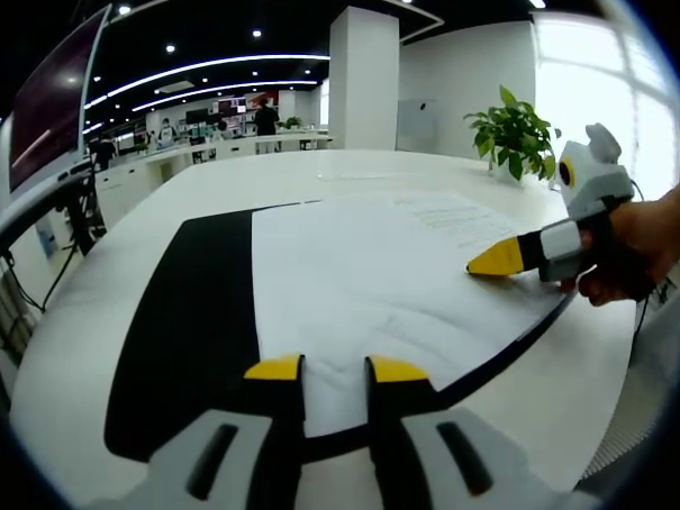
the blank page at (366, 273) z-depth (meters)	0.191
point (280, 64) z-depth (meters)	4.619
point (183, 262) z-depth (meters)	0.204
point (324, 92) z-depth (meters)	5.749
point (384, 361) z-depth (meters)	0.110
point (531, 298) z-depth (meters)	0.149
